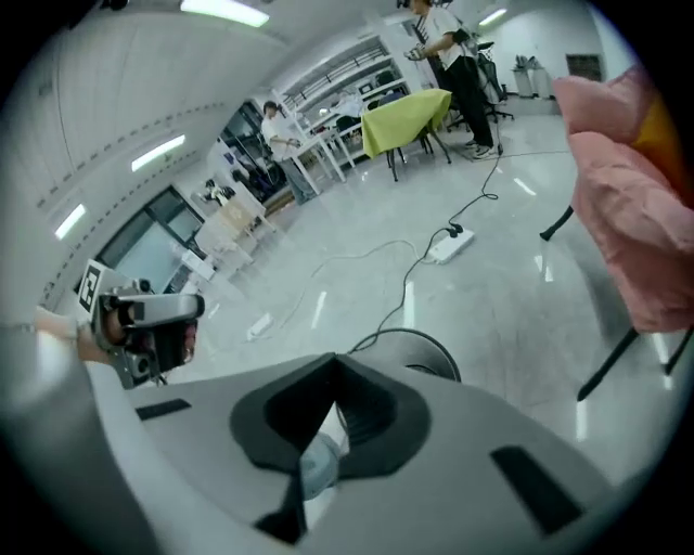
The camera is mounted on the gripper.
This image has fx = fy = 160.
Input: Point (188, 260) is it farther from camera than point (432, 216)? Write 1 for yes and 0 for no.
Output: 1
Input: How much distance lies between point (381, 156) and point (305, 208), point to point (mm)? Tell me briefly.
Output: Looks like 1550 mm.
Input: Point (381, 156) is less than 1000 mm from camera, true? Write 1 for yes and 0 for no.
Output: 0
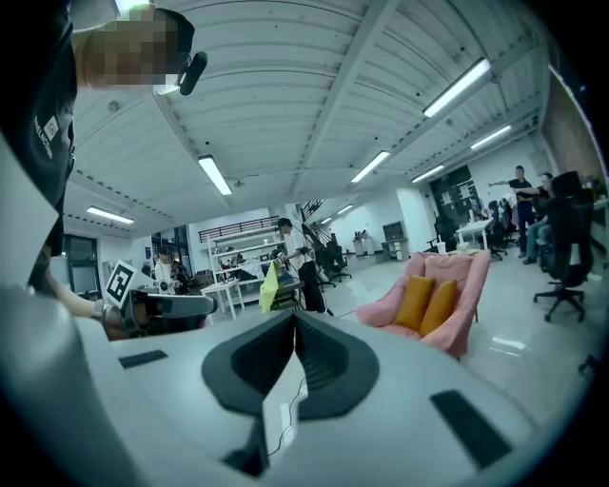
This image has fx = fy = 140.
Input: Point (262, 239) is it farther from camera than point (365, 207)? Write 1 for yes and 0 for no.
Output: 0
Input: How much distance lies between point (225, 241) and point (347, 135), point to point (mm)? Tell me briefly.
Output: Looks like 3639 mm.
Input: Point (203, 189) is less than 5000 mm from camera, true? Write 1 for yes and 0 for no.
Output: 1
